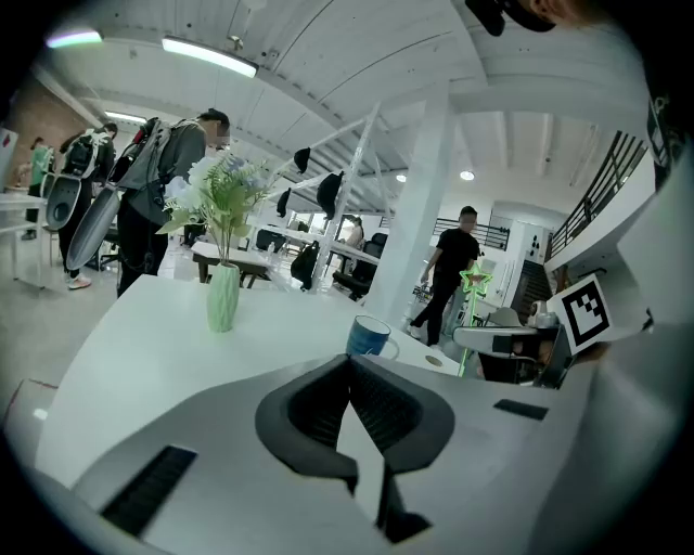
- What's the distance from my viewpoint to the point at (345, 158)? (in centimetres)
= 143.6
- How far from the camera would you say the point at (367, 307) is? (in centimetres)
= 118.3
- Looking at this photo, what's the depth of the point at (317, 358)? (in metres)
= 0.304
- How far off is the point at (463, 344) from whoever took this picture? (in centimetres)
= 16.8
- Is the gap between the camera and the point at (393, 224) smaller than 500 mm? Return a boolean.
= False
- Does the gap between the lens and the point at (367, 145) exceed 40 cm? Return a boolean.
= True
